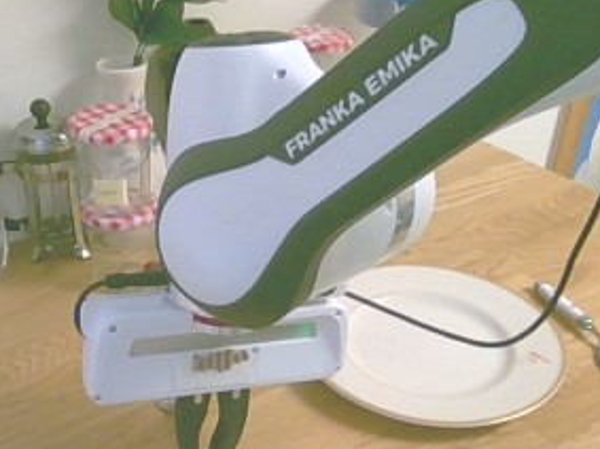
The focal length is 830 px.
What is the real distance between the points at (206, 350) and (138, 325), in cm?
5.7
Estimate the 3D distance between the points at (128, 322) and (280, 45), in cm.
20.5
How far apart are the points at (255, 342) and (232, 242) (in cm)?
21.5
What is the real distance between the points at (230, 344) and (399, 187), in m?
0.263
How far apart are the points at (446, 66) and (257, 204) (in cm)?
10.4
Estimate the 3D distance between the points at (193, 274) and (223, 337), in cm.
18.4
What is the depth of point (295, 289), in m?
0.404
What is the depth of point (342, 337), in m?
0.619
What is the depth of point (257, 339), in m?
0.608
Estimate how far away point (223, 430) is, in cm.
64.7
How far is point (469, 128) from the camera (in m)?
0.330
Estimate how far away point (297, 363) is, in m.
0.625
